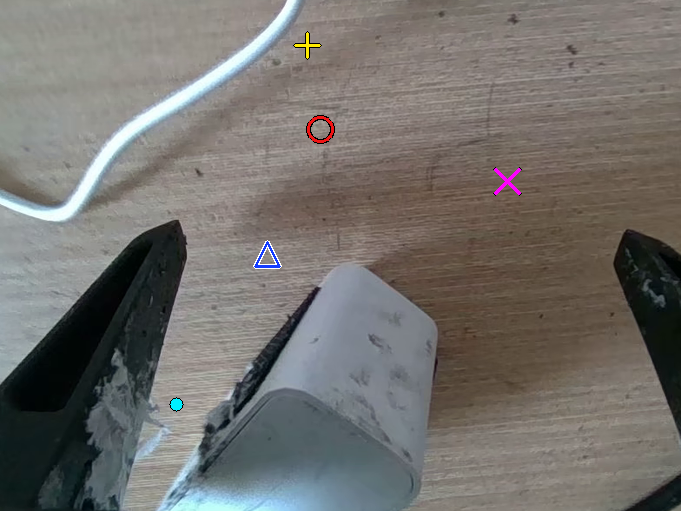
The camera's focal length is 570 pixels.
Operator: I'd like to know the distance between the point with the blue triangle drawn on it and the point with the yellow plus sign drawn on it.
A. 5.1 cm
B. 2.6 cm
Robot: A.
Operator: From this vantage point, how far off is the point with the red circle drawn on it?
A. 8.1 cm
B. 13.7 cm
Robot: B.
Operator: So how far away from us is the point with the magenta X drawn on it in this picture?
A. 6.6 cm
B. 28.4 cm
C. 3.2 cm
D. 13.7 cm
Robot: D.
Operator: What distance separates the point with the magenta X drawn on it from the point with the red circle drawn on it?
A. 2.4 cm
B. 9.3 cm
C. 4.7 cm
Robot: C.
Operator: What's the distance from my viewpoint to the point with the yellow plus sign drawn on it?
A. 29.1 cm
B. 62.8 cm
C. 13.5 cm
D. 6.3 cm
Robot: C.
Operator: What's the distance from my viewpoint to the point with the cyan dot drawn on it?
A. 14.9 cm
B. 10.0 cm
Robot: A.
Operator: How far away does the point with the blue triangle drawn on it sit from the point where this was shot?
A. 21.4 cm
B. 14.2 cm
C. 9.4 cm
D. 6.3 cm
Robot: B.
